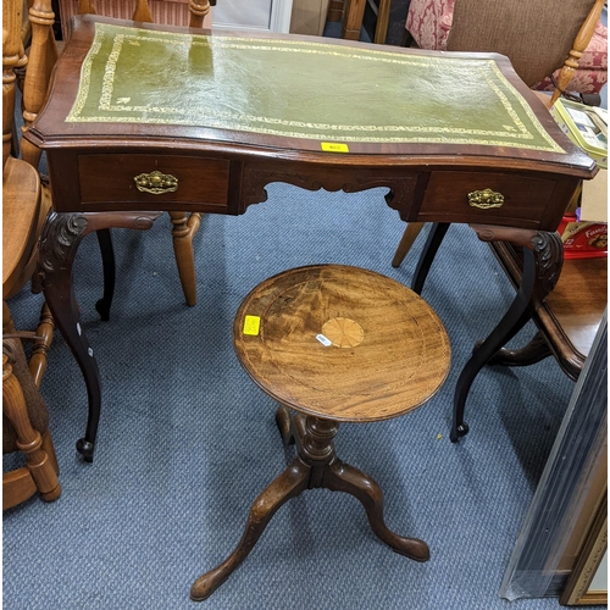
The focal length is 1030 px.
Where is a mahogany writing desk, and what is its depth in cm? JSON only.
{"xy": [303, 138], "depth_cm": 148.3}
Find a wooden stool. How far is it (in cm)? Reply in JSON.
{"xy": [332, 382], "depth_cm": 144.8}
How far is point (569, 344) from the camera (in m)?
1.726
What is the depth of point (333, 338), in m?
1.509
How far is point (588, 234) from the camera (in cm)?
189.4
